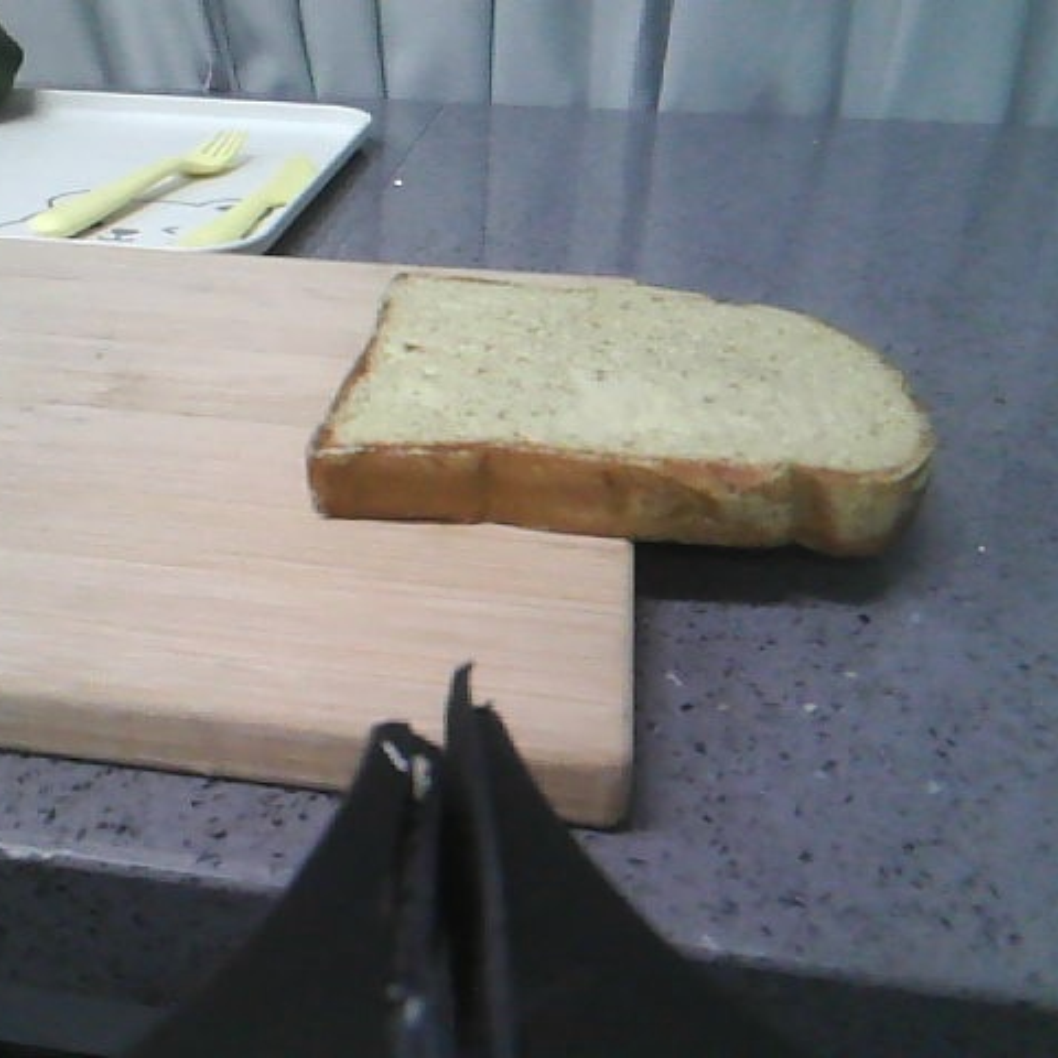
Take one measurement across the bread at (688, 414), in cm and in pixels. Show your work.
True size: about 14.0 cm
Opposite edges: (341, 387), (930, 433)
Apparent size = sqrt((930 - 341)^2 + (433 - 387)^2) = 591 px
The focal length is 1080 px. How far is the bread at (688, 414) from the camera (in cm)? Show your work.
Depth = focal length * true size / apparent size = 1080 * 14.0 / 591 = 25.6 cm
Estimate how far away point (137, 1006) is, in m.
0.20
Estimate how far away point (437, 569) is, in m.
0.23
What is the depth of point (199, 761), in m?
0.20
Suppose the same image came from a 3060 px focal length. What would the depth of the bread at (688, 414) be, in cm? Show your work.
Depth = focal length * true size / apparent size = 3060 * 14.0 / 591 = 72.5 cm
